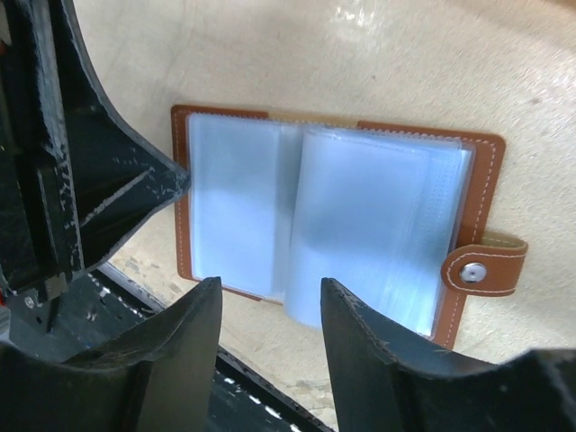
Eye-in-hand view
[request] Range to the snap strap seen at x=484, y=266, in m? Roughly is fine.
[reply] 0.17 meters
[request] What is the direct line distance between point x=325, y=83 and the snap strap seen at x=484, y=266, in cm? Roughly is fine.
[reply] 10 centimeters
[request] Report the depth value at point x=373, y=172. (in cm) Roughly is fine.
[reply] 17 centimeters
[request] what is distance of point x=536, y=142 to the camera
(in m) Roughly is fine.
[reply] 0.15 meters
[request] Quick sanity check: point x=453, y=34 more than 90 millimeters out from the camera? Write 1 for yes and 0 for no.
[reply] 1
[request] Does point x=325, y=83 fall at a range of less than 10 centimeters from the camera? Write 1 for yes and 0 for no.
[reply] 0
